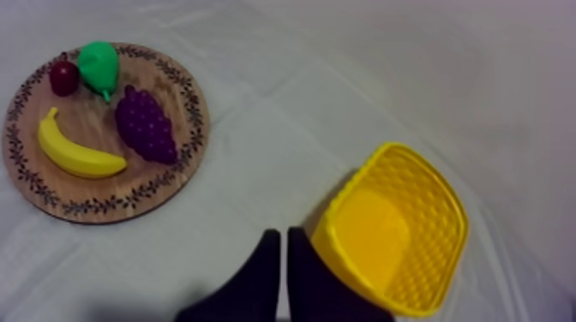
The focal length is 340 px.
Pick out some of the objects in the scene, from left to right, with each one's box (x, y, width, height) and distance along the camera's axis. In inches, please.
1. round wooden plate: [3, 43, 206, 181]; 15.3 in
2. yellow toy banana: [38, 107, 89, 71]; 12.8 in
3. red toy cherry: [49, 53, 31, 44]; 14.6 in
4. green toy pear: [77, 41, 42, 62]; 15.1 in
5. purple toy grapes: [115, 85, 62, 79]; 14.6 in
6. yellow plastic basket: [312, 143, 156, 174]; 19.2 in

